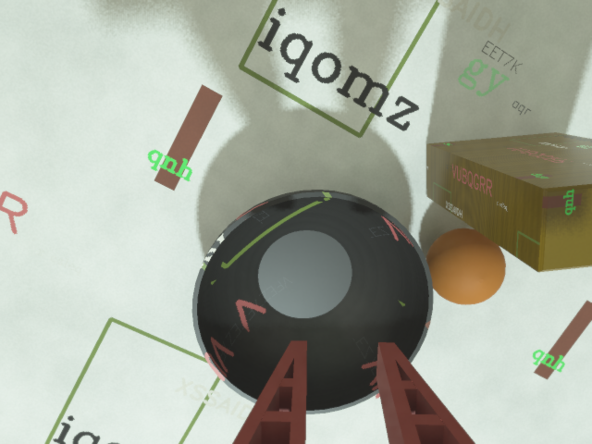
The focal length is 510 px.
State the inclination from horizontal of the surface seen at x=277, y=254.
0 deg.
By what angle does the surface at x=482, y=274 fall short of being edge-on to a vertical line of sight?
81 deg.
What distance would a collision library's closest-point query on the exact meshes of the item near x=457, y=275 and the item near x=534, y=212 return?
11 millimeters.
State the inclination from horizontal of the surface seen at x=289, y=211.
46 deg.
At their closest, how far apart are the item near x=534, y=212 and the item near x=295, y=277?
16 millimeters.
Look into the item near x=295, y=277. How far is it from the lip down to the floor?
32 millimeters.
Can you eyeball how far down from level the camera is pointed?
73 deg.
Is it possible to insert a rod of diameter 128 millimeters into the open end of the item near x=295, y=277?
No.
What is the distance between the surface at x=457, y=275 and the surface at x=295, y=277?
61 millimeters.
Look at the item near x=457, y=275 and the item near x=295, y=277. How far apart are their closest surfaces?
8 millimeters.
